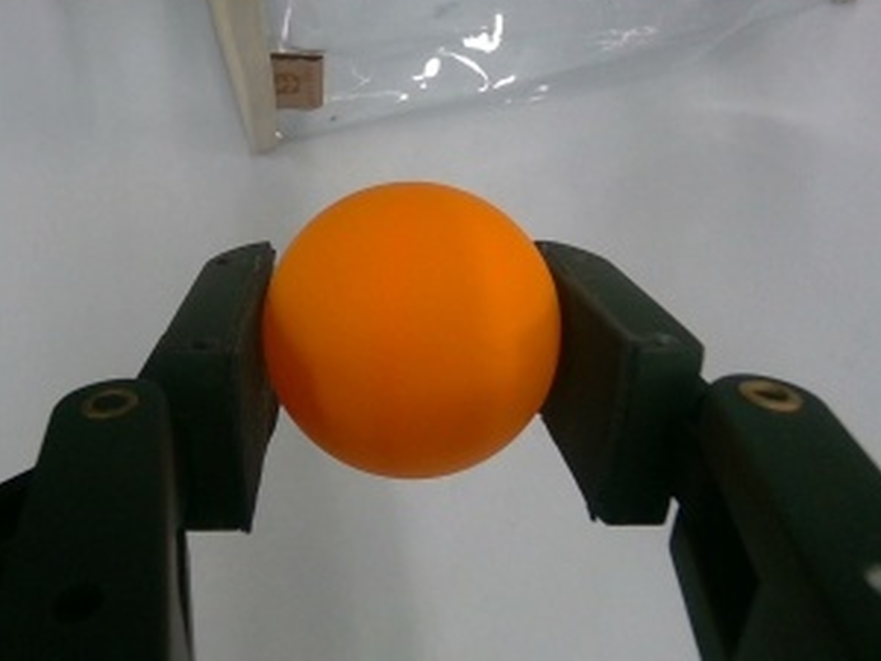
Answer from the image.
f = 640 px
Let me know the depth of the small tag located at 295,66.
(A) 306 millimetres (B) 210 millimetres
(B) 210 millimetres
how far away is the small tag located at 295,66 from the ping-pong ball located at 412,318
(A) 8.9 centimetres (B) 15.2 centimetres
(B) 15.2 centimetres
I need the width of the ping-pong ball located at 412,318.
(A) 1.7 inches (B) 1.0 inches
(A) 1.7 inches
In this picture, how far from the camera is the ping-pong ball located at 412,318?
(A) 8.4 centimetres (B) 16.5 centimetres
(A) 8.4 centimetres
